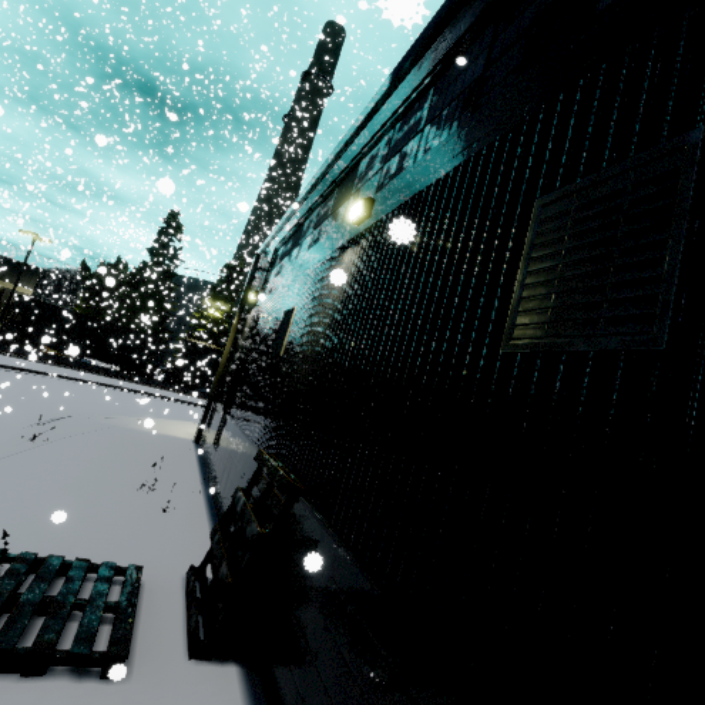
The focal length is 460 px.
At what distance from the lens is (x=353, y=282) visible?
588 centimetres

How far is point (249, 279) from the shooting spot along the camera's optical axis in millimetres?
18187

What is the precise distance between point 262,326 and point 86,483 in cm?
511

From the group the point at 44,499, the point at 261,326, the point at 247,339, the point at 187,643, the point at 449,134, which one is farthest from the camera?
the point at 247,339

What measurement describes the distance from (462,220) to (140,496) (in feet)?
28.7

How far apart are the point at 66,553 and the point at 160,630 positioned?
2101 mm

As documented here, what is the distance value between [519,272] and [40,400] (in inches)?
839

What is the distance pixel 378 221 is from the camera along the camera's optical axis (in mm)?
5736

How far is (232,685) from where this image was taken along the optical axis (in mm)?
4530

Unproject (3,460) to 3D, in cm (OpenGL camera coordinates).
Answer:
(-688, -210, -944)

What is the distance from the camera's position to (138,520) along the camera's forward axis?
8.19m

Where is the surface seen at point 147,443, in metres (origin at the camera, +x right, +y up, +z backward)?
(-6.50, -2.84, -14.97)

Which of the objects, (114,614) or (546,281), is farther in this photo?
(114,614)

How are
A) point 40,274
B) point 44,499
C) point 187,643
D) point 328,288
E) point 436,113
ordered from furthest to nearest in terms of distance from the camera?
point 40,274 → point 44,499 → point 328,288 → point 436,113 → point 187,643

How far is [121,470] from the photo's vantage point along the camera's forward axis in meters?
11.0

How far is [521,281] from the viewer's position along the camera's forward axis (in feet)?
8.80

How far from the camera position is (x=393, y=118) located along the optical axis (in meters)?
6.77

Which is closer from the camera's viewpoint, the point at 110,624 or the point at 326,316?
the point at 110,624

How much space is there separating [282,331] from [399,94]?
186 inches

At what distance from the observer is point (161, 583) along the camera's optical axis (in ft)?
20.2

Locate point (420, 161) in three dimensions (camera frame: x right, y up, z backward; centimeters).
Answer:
(77, 215, -498)

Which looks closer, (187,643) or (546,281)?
(546,281)

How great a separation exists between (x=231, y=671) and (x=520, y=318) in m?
4.54
